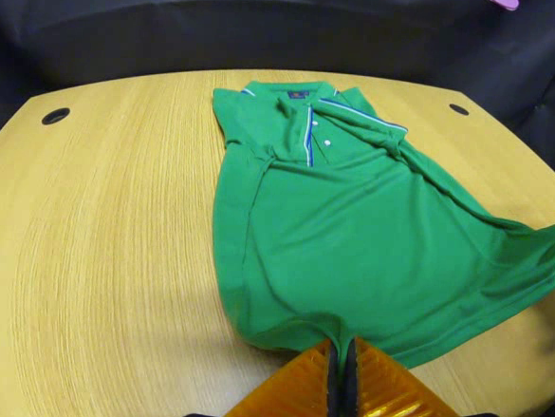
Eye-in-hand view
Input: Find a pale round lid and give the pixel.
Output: This photo doesn't show any pale round lid.
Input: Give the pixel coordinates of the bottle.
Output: I can't tell, because I don't see any bottle.
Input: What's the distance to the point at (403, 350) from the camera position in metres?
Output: Maybe 0.186 m.
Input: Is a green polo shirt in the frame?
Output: yes
